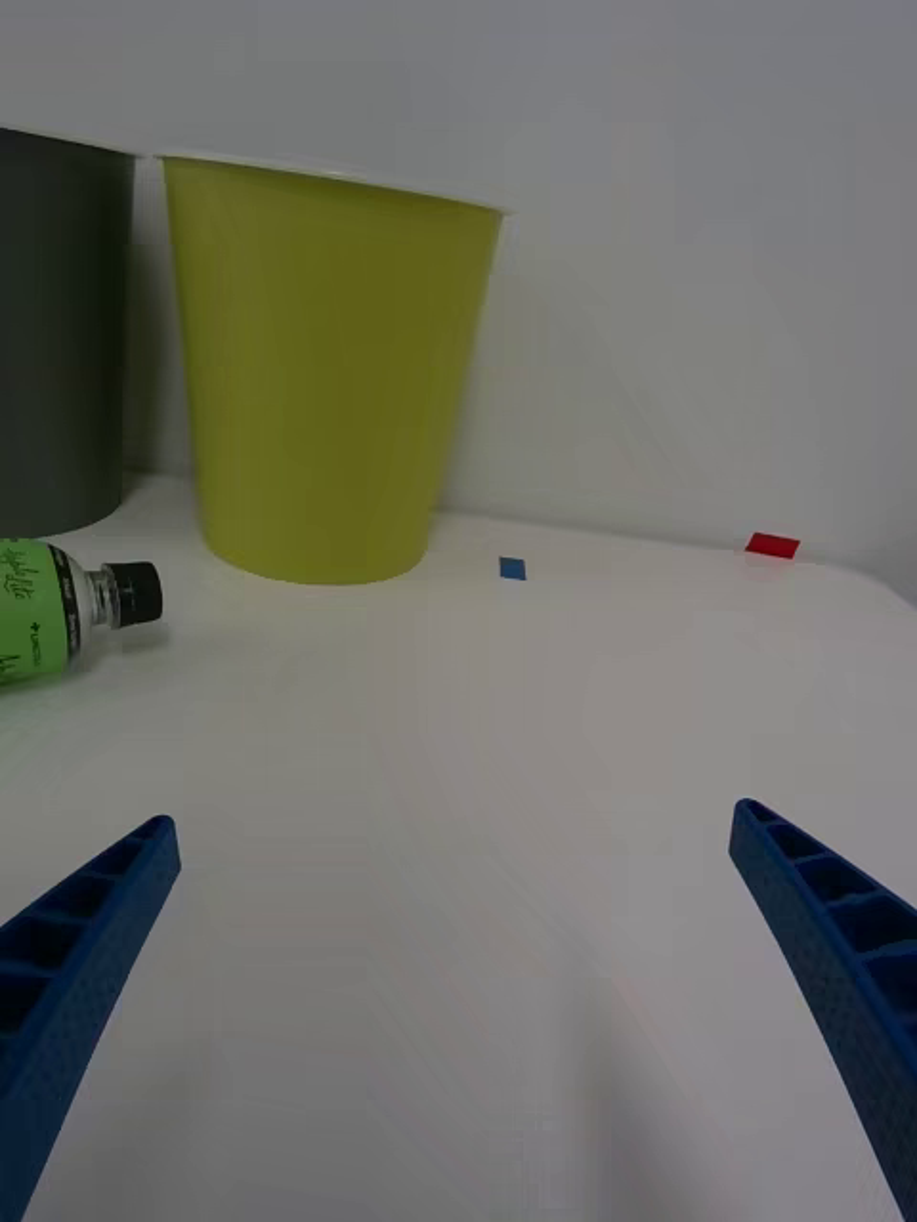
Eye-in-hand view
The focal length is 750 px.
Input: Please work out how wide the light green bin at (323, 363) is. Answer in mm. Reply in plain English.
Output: Just about 169 millimetres.
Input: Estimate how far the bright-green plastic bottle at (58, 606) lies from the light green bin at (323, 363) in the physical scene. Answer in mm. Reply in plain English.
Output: It's about 186 millimetres.
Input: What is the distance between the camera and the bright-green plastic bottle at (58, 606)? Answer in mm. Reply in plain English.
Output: Looks like 325 millimetres.
